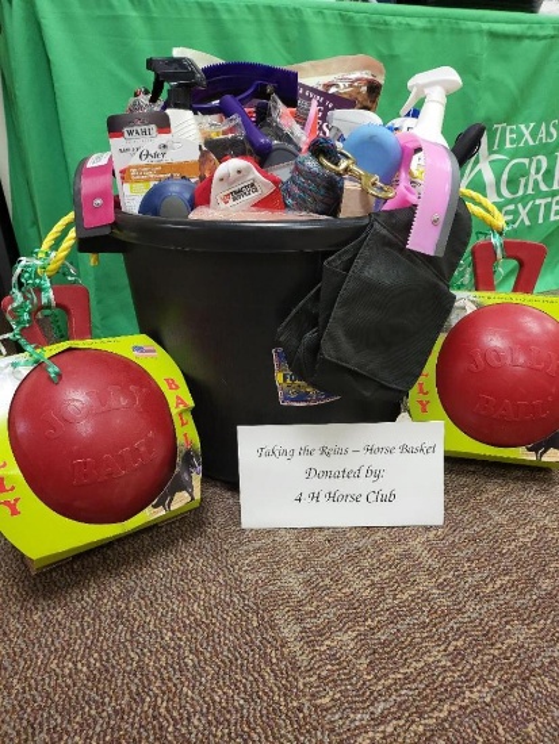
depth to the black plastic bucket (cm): 118
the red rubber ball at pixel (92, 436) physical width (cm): 24
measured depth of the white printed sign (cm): 123
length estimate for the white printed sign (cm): 30
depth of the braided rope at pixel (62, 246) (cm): 125
